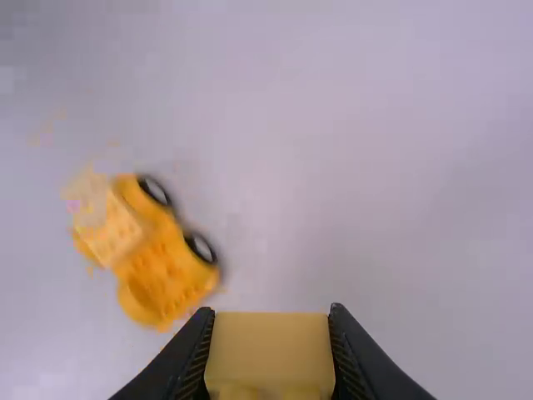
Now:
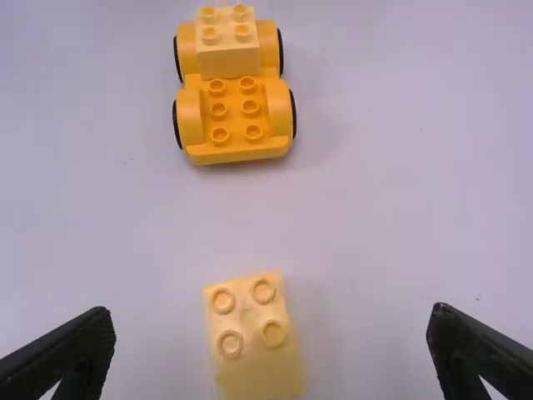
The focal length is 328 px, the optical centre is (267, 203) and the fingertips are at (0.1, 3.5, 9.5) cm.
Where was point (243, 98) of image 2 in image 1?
[162, 262]
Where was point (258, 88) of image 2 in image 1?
[164, 249]
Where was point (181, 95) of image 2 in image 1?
[121, 299]
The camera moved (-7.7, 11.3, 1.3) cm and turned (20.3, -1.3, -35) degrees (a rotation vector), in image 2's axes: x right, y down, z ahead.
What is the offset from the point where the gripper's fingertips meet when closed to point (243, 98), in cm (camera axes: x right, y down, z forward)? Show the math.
Match in image 1: (162, 262)
Lens distortion: small
Without the rotation = (162, 262) rotated by (-20.3, 1.3, 35) degrees = (108, 306)
Disparity in y = 306 - 98 = 208 px
Pixels from centre = 306 - 203 = 103 px
Depth = (focal length * move down - pixels from centre * move ahead) / disparity = (328 * 11.3 - 103 * 1.3) / 208 = (3706.4 - 133.9) / 208 = 3572.5 / 208 = 17.2 cm
Right of the camera = (x - centre x) * depth / focal length = (243 - 267) * 17.2 / 328 = -1.3 cm
Down from the camera = (y - centre y) * depth / focal length = (98 - 203) * 17.2 / 328 = -5.5 cm
From the fingertips = (right, down, depth) - fingertips = (-1.3, -5.5, 17.2) - (0.1, 3.5, 9.5) = (-1.4, -9.0, 7.7) cm
Between the fingers? no
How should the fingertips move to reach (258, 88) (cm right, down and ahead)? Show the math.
Match in image 1: (164, 249)
Lens distortion: small
Without the rotation = (164, 249) rotated by (-20.3, 1.3, 35) degrees = (120, 296)
Disparity in y = 296 - 88 = 208 px
Pixels from centre = 296 - 203 = 93 px
Depth = (focal length * move down - pixels from centre * move ahead) / disparity = (328 * 11.3 - 93 * 1.3) / 208 = (3706.4 - 120.9) / 208 = 3585.5 / 208 = 17.2 cm
Right of the camera = (x - centre x) * depth / focal length = (258 - 267) * 17.2 / 328 = -0.5 cm
Down from the camera = (y - centre y) * depth / focal length = (88 - 203) * 17.2 / 328 = -6.0 cm
From the fingertips = (right, down, depth) - fingertips = (-0.5, -6.0, 17.2) - (0.1, 3.5, 9.5) = (-0.6, -9.5, 7.7) cm
Between the fingers? no
